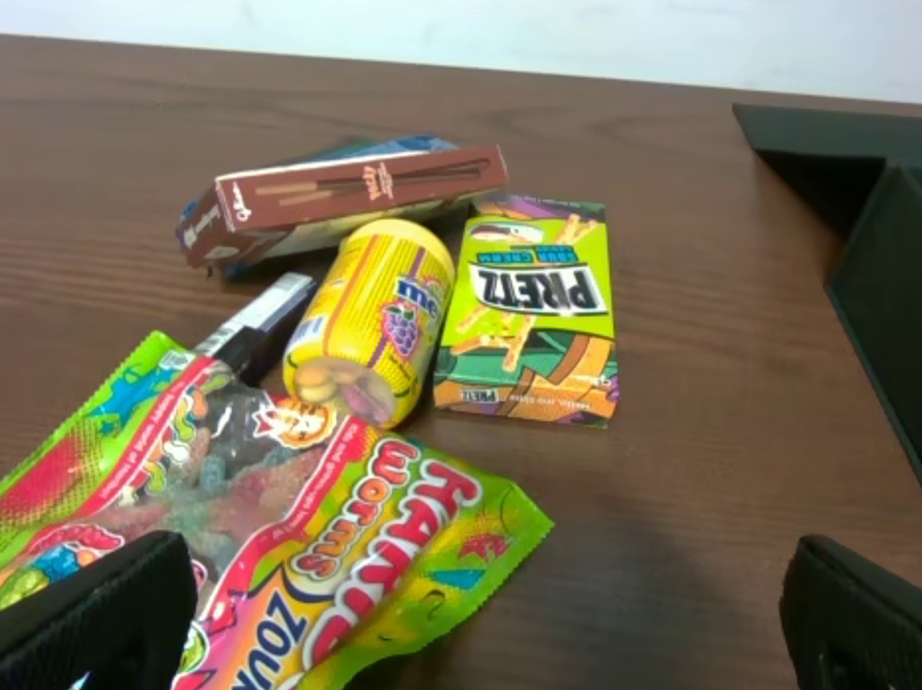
- what's the in-plane offset to the brown stick box seen at (365, 190) from the tool tip's line
- Left: 5.3 cm, up: 0.6 cm.
- Could you tell me how far to the left or right the yellow packet is from the fingers?
- Left: 4.4 cm.
- Along the approach direction, how far is the gummy bag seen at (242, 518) past the fingertips?
- 10.1 cm.
- fingertips—the Pretz box seen at (537, 311) distance?
- 21.2 cm.
